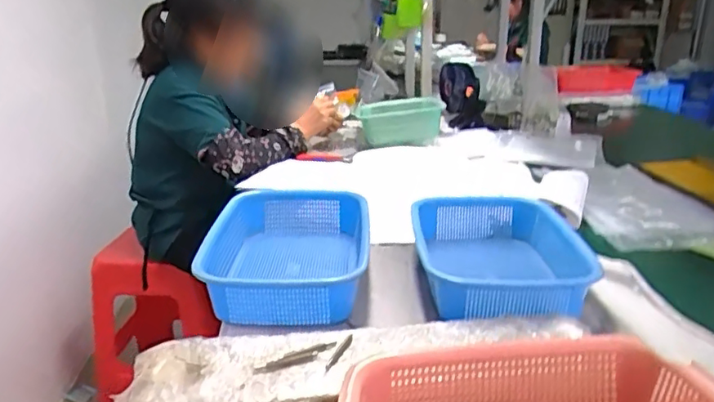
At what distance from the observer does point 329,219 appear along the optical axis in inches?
33.89

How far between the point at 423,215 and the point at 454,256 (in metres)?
0.079

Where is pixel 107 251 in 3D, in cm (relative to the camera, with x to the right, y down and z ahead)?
(-62.5, 12.6, 142.0)

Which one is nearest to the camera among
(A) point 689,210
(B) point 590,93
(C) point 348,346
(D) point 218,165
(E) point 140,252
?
(C) point 348,346

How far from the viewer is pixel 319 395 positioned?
1.669ft

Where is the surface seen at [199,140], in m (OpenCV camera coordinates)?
(-0.339, -0.130, 1.224)

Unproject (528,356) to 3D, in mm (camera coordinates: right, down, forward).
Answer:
(152, 138, 502)

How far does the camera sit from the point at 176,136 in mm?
1260

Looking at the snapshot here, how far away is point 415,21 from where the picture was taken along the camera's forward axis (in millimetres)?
1522

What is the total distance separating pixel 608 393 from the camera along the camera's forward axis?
1.695 ft

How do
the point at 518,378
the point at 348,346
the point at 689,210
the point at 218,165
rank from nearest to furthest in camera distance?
the point at 518,378 < the point at 348,346 < the point at 689,210 < the point at 218,165

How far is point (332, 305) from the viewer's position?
25.59 inches

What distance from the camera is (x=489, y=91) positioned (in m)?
1.783

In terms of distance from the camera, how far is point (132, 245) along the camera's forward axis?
1407 millimetres

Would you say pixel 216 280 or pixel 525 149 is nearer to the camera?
pixel 216 280

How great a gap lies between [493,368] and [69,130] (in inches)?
54.54

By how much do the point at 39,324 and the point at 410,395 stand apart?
58.61 inches

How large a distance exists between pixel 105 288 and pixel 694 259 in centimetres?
129.4

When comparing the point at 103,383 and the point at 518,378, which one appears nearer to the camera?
the point at 518,378

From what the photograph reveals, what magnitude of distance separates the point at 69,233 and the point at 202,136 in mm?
653

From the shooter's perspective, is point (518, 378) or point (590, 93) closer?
point (518, 378)

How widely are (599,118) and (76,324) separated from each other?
1677mm

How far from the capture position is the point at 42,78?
1477mm
